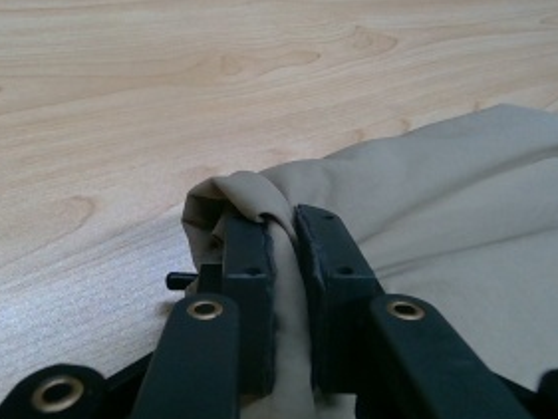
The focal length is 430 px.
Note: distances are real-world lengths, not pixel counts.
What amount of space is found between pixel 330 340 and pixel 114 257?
0.293ft

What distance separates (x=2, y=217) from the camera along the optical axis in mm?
134

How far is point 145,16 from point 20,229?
13.2 cm

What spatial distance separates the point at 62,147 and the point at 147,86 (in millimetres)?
50

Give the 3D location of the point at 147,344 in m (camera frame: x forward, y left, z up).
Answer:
(0.129, 0.041, -0.042)

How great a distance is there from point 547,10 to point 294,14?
10.37 inches

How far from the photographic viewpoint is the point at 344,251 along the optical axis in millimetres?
87

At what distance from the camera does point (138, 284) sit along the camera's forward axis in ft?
0.453

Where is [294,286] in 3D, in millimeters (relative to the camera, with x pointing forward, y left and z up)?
(92, -3, -16)

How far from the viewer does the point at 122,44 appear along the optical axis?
19.6 centimetres

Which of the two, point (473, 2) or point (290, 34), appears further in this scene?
point (473, 2)

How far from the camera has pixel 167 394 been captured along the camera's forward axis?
0.053m

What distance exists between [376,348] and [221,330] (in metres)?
0.024

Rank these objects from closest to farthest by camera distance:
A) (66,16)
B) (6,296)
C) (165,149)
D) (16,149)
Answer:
1. (6,296)
2. (16,149)
3. (165,149)
4. (66,16)

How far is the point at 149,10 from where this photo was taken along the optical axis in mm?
217

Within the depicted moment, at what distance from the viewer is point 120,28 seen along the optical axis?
202 millimetres

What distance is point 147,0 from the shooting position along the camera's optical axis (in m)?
0.220

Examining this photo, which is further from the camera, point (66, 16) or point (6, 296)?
point (66, 16)

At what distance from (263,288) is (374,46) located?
230 millimetres

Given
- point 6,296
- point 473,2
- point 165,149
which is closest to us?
point 6,296

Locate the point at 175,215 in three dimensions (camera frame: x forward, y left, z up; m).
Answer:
(0.157, 0.039, -0.002)

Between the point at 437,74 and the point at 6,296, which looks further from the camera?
the point at 437,74

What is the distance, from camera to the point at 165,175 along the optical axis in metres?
0.165
